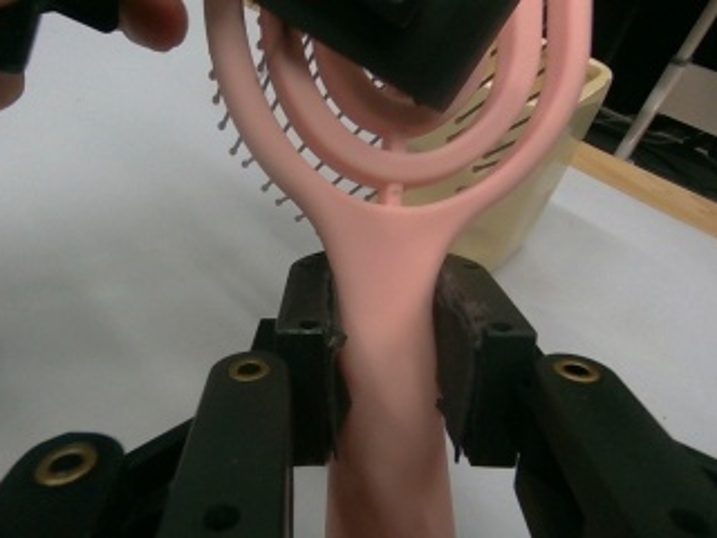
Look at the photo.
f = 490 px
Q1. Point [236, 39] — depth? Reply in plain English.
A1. The distance from the camera to point [236, 39] is 7.9 centimeters.

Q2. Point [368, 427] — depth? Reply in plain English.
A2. The distance from the camera to point [368, 427] is 9.1 centimeters.

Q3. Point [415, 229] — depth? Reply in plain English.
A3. The distance from the camera to point [415, 229] is 9.1 centimeters.

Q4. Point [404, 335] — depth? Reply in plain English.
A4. The distance from the camera to point [404, 335] is 9.1 centimeters.

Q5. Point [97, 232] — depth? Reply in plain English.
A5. The distance from the camera to point [97, 232] is 26.2 centimeters.

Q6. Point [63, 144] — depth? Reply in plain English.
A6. The distance from the camera to point [63, 144] is 31.4 centimeters.

